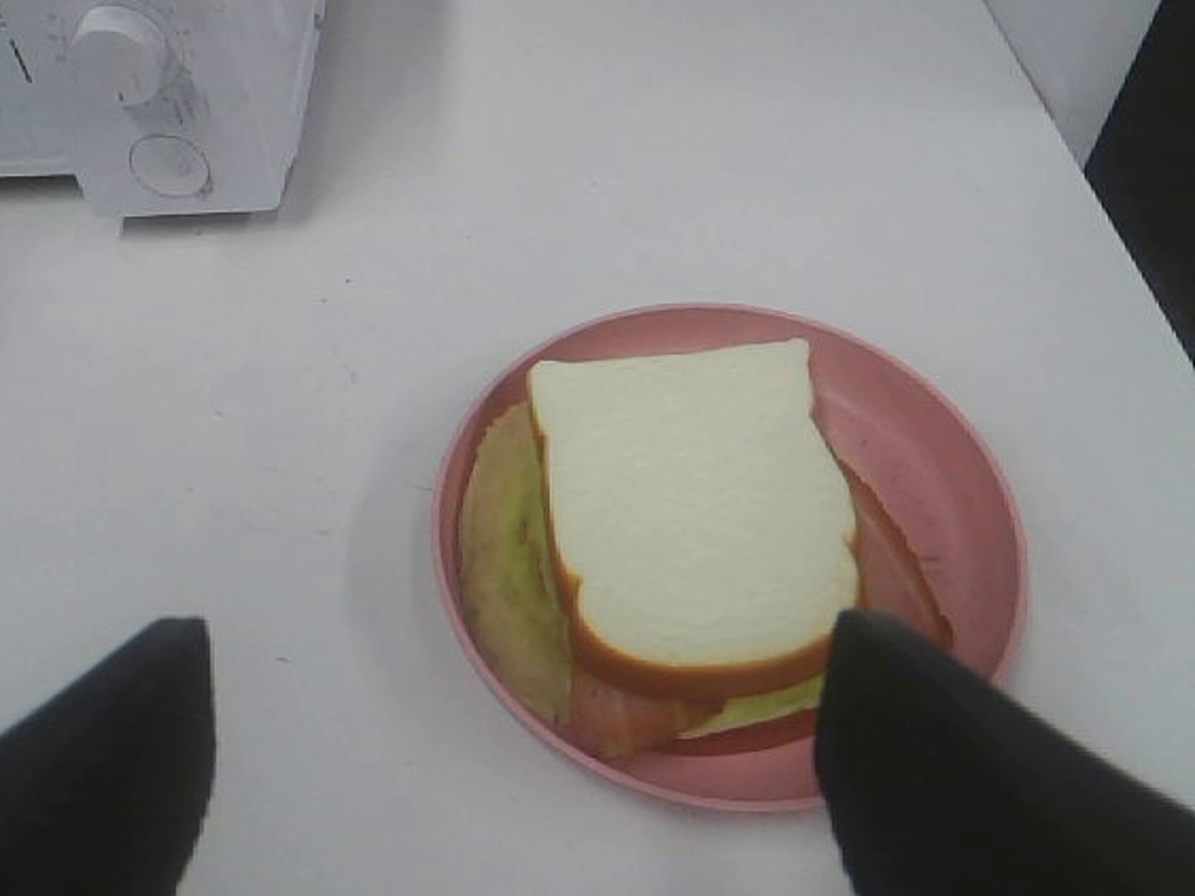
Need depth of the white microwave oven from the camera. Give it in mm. 441 millimetres
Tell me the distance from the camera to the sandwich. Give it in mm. 351 millimetres
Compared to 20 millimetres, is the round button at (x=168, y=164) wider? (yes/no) Yes
